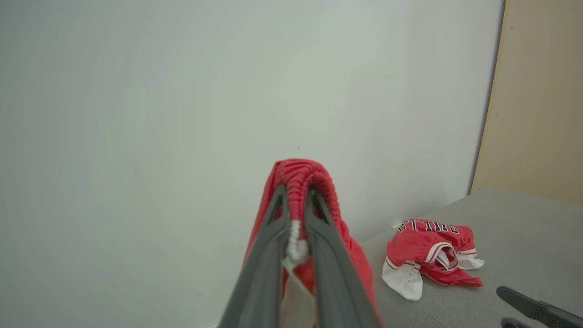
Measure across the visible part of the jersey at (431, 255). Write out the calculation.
Real size ≈ 22.6 cm
Edge pixels: (382, 267), (475, 246)
Apparent size = √((475 − 382)² + (267 − 246)²) = 95 px
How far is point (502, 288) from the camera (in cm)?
43.8
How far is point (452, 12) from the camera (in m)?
0.966
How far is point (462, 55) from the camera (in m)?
1.087
